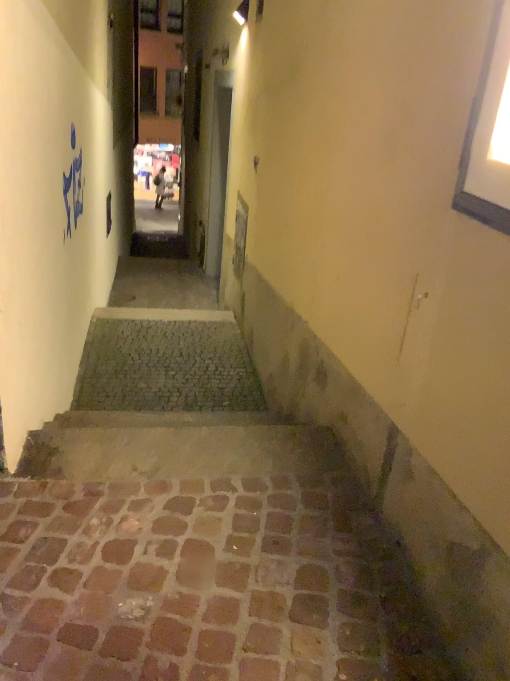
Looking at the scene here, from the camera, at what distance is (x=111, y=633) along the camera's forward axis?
1.40 meters

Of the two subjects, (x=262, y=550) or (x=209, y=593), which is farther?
(x=262, y=550)

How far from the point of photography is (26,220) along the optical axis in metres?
2.12

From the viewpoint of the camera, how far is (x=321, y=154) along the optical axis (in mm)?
2635

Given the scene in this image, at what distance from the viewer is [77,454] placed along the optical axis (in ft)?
6.98

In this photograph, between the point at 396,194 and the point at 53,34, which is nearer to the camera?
the point at 396,194

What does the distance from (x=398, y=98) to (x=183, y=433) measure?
1.53m

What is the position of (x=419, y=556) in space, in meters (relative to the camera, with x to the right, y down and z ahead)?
(0.46, 0.61, 1.55)

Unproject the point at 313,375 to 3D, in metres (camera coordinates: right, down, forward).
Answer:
(0.29, 0.20, 2.75)

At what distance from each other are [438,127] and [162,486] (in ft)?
4.74

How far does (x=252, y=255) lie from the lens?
4.56m

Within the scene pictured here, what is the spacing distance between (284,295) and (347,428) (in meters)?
1.33

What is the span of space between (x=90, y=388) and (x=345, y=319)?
7.53 ft

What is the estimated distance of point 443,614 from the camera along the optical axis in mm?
1424

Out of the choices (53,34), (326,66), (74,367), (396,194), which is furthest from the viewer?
(74,367)

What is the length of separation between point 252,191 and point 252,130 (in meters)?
0.53

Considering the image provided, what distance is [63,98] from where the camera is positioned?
315cm

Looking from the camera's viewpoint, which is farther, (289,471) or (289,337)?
(289,337)

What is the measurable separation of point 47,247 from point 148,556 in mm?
1565

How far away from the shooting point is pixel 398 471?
68.6 inches

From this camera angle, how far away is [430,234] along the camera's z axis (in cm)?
155

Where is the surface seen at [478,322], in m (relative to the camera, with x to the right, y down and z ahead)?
(0.51, -0.03, 1.29)

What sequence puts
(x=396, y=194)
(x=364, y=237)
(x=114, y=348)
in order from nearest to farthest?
(x=396, y=194) → (x=364, y=237) → (x=114, y=348)
